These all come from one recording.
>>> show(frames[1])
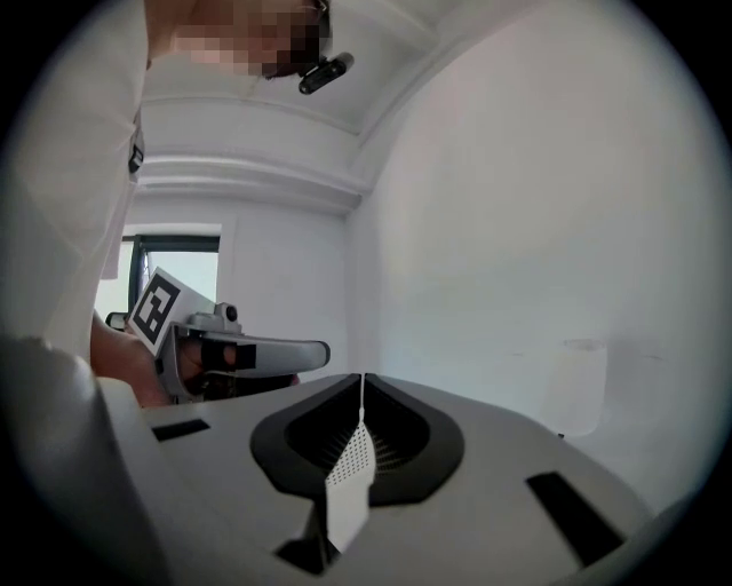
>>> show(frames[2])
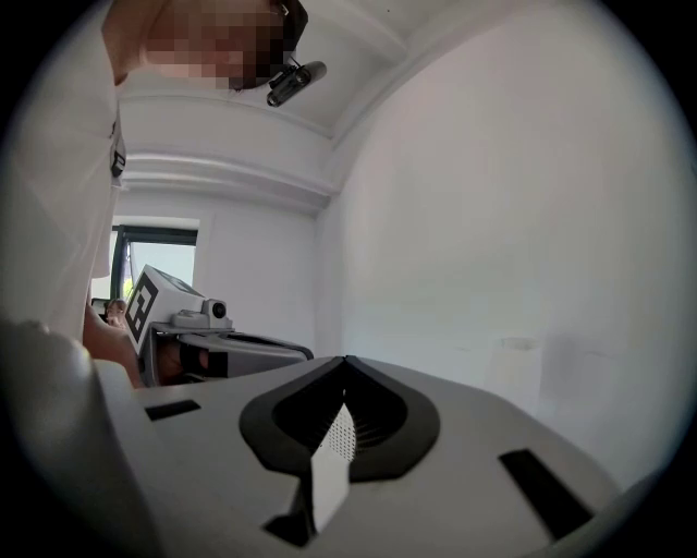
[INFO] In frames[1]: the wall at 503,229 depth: 0.482 metres
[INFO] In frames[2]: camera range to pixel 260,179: 1.011 metres
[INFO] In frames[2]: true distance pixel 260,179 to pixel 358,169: 0.713 metres
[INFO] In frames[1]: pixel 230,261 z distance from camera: 1.065 metres
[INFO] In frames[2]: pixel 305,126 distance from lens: 1.508 metres
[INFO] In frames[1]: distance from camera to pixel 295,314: 1.300 metres
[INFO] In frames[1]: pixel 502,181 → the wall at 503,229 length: 0.181 metres
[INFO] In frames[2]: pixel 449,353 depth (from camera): 0.529 metres
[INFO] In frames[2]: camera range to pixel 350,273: 1.073 metres
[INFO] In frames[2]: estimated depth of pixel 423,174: 0.637 metres
